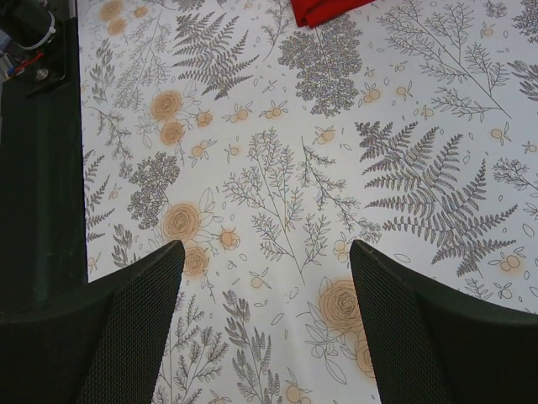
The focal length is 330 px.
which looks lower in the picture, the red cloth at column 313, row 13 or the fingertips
the fingertips
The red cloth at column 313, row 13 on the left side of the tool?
no
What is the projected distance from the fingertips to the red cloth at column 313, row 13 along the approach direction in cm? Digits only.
30.3
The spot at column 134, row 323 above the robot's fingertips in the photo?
no
